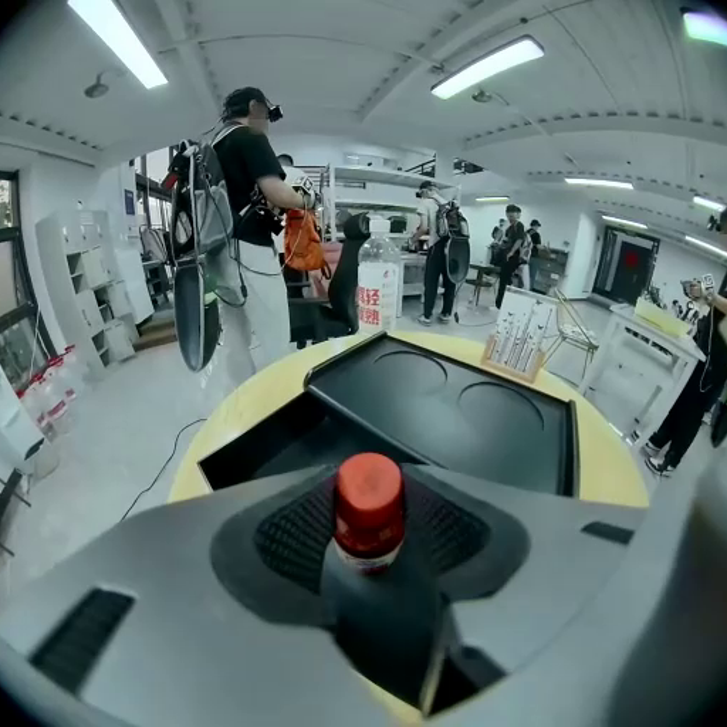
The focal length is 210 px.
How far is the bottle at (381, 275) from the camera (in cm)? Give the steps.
Physical size ≈ 5.9 cm
Edge pixels: (358, 275), (398, 275)
Size in pixels = 398 − 358 = 40 px
Depth = focal length × physical size ÷ size in pixels = 210 × 5.9 ÷ 40 = 31.0 cm
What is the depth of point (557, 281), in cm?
433.9
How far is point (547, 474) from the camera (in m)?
0.121
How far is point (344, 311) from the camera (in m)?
1.326
